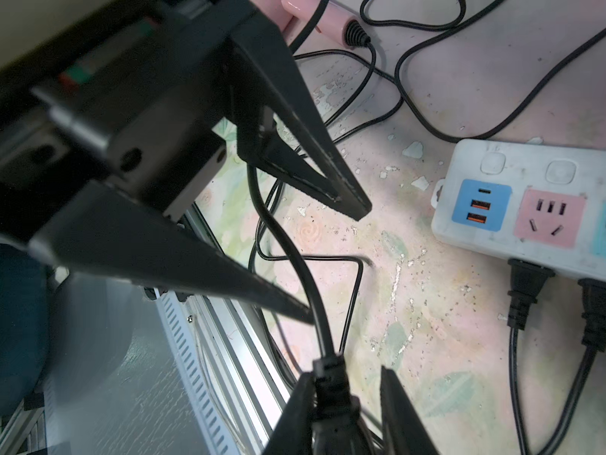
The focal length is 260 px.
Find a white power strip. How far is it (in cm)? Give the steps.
Location: (525, 200)
Endpoints: (565, 275), (577, 148)
Size in pixels = √((577 - 565)² + (275 - 148)²) = 128 px
True size ≈ 8.3 cm
Depth = focal length · true size / size in pixels = 260 · 8.3 / 128 = 16.9 cm
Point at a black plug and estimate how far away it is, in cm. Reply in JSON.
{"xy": [530, 275], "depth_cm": 17.8}
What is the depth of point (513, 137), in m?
0.222
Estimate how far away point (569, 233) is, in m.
0.167
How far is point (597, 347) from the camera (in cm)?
15.8
